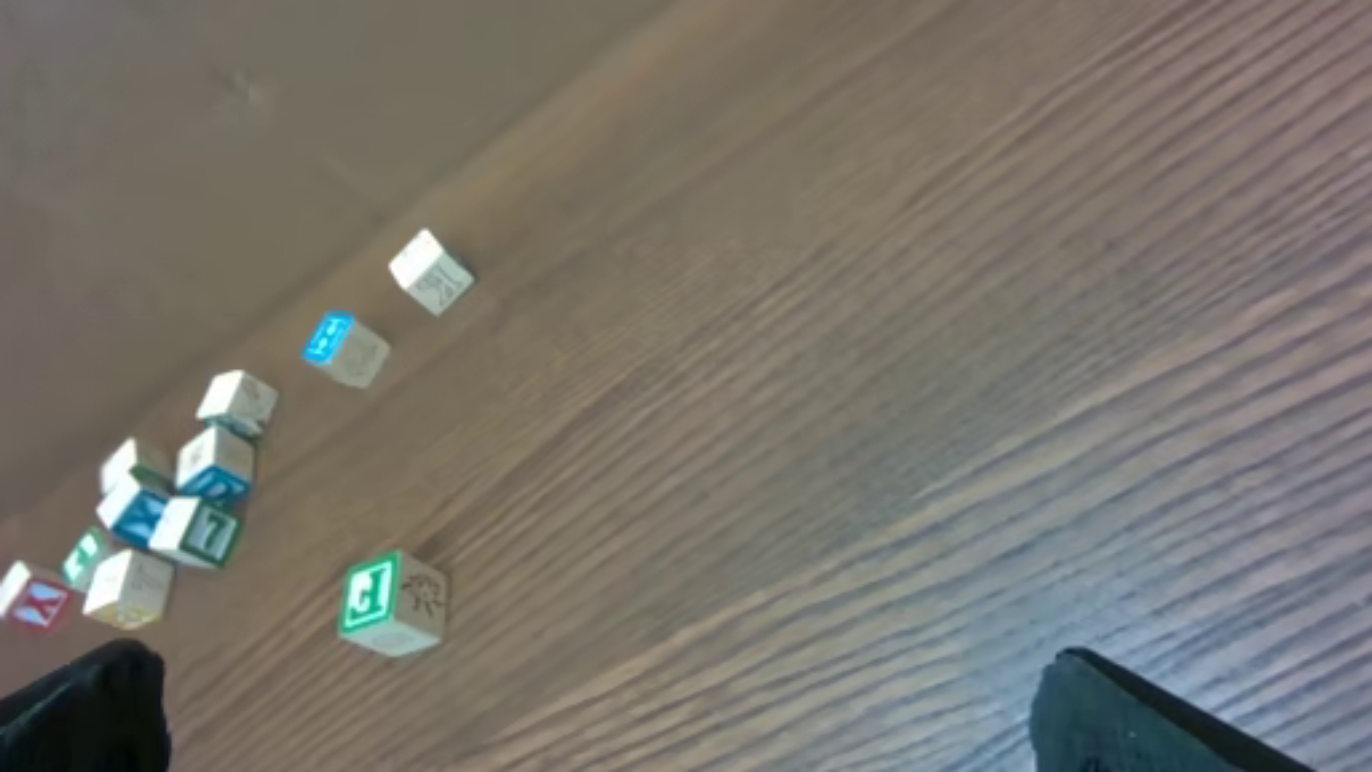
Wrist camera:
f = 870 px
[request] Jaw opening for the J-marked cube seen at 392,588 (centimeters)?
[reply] 4.1 cm
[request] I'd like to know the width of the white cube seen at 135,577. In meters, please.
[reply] 0.038 m
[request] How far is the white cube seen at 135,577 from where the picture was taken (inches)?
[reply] 18.8 in
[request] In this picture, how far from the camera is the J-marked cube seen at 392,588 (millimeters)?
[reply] 345 mm
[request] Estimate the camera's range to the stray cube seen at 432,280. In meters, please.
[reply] 0.469 m
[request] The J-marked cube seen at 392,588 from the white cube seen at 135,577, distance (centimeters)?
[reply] 22.2 cm
